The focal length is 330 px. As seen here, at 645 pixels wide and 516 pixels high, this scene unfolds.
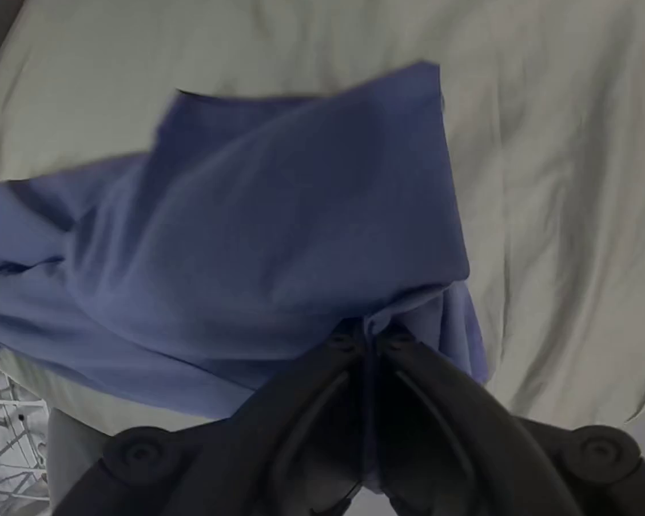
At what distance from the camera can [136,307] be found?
0.172 m

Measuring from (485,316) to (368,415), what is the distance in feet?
0.240

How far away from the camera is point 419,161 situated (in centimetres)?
14.2

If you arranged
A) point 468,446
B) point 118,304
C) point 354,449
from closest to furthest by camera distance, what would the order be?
point 468,446 < point 354,449 < point 118,304

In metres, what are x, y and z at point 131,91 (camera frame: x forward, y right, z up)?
(0.216, -0.164, 0.125)

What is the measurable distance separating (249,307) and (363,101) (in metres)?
0.118

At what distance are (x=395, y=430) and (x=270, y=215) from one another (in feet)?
0.357

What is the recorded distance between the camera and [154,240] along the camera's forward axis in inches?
6.54

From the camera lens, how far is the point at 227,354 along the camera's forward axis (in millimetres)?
165

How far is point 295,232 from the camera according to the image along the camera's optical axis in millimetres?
153

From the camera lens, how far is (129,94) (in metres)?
0.216

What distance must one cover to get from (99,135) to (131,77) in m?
0.057

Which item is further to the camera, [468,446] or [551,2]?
[551,2]

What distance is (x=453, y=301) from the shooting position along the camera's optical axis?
0.440ft

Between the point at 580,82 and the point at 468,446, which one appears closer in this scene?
the point at 468,446

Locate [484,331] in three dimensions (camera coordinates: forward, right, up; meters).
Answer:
(0.135, 0.071, -0.036)

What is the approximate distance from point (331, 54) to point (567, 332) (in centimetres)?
19.4

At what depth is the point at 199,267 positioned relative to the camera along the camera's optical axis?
0.524 feet

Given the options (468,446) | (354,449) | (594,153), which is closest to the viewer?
(468,446)

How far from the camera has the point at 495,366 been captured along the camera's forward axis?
132 millimetres

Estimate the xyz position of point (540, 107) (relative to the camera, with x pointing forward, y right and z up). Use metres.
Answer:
(0.126, 0.110, 0.073)

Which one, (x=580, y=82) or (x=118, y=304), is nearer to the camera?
(x=580, y=82)

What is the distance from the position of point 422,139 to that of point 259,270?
0.100 meters
